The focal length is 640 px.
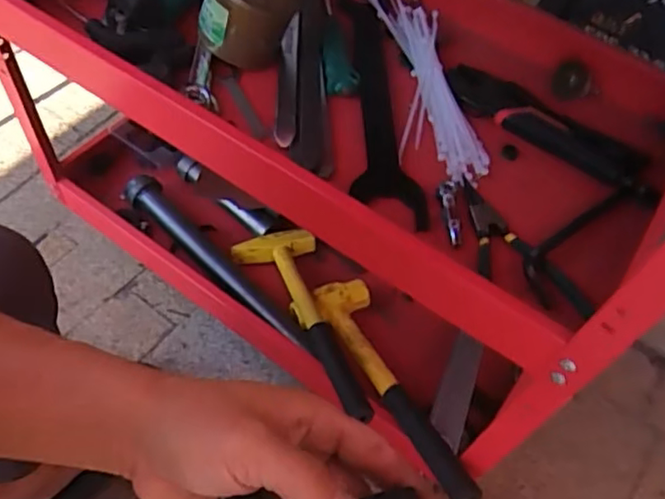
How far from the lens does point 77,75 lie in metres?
0.57

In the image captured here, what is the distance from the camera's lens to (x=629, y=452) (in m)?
0.84

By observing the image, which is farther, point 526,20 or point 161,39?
point 526,20

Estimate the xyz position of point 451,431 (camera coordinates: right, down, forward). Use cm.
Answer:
(12.9, 19.8, 70.0)

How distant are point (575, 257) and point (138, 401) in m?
0.39

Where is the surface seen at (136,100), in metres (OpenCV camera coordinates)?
(-0.171, -0.130, 0.552)

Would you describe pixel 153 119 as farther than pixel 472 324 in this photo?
Yes

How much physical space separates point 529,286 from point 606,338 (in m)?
0.12

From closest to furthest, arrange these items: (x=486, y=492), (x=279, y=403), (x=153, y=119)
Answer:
(x=279, y=403), (x=153, y=119), (x=486, y=492)

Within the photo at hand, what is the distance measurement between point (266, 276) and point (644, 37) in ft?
1.85

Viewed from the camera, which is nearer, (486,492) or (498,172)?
(498,172)

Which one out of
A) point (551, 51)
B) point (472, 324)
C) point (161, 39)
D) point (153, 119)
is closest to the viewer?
point (472, 324)

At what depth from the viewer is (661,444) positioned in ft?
2.84

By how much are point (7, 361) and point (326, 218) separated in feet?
0.89

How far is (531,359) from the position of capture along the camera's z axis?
46.8 cm

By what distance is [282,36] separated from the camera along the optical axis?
2.070 ft

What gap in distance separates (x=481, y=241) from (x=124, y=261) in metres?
0.55

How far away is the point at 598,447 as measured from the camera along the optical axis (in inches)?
32.99

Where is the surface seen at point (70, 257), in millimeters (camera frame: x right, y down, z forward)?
(-375, 11, 907)

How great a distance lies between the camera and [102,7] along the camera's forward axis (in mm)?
644

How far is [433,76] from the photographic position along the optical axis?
66.7 cm

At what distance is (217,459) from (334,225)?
0.27 metres

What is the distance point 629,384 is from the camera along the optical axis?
2.943ft
